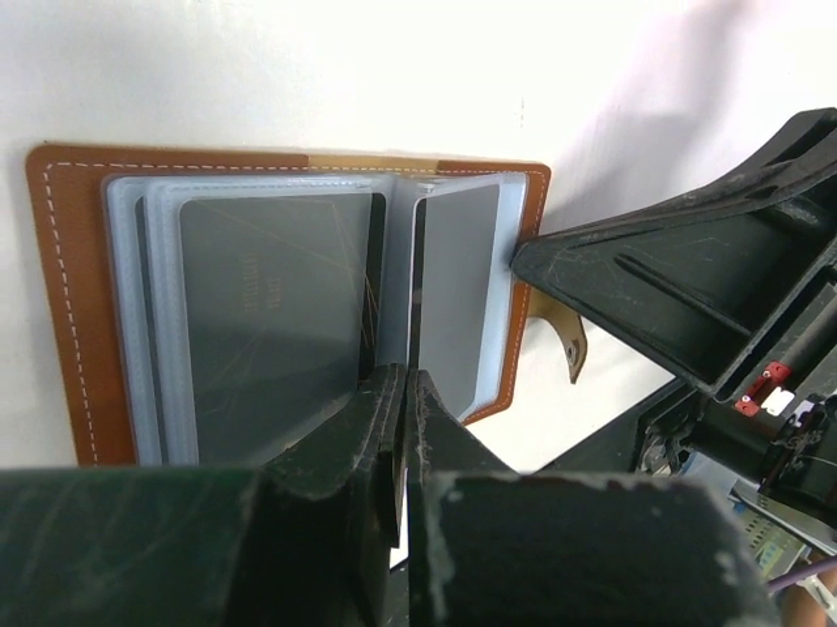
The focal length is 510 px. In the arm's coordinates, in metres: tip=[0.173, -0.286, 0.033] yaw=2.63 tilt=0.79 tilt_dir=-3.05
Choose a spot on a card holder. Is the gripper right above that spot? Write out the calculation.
Card holder: pixel (97, 316)
Going straight down, the gripper lands at: (362, 341)
Offset right in the image ≈ -0.069 m
Offset up in the image ≈ 0.031 m
Image right, in the arm's axes = (cos(yaw), sin(yaw)) = (cos(2.63), sin(2.63)) = (-0.872, 0.490)
Image up, in the arm's axes = (-sin(yaw), cos(yaw)) = (-0.490, -0.872)
Move = offset right × image right + offset up × image up = -0.069 × (-0.872, 0.490) + 0.031 × (-0.490, -0.872) = (0.045, -0.061) m
Target = tip + move = (0.173, -0.286) + (0.045, -0.061) = (0.218, -0.347) m
Length of the move = √(0.045² + (-0.061)²) = 0.076 m
Lined up (within 0.02 m)? 0.076 ≥ 0.02, so no
